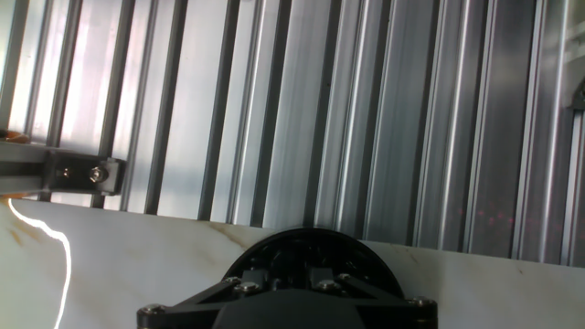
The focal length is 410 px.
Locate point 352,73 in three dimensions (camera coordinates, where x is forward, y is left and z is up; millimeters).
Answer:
(325, -45, 69)

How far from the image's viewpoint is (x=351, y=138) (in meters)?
0.32

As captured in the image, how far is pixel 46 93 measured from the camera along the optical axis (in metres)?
0.31

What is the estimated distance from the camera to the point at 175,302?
306mm

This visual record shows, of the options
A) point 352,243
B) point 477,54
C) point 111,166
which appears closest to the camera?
point 352,243

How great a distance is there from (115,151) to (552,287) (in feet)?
1.15

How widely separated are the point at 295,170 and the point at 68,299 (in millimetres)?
192

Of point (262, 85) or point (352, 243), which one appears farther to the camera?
point (262, 85)

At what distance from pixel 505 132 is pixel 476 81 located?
0.05m

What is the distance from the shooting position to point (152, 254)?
0.31 metres

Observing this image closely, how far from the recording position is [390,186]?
1.053ft

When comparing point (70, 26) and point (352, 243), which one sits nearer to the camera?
point (352, 243)

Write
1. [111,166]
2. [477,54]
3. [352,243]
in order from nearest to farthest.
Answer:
[352,243] → [111,166] → [477,54]

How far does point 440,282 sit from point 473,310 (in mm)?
32

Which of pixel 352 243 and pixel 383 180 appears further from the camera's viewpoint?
pixel 383 180

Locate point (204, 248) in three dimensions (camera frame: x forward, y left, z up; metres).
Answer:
(0.309, 0.068, -0.065)

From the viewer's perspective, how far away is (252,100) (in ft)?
1.05

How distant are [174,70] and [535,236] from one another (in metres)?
0.31

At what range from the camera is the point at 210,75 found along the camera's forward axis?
1.048 ft

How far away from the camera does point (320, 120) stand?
0.32m

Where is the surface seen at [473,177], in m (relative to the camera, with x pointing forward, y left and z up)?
(0.324, -0.139, -0.013)

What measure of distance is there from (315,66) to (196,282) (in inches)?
7.40

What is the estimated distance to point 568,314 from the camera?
31.8 centimetres
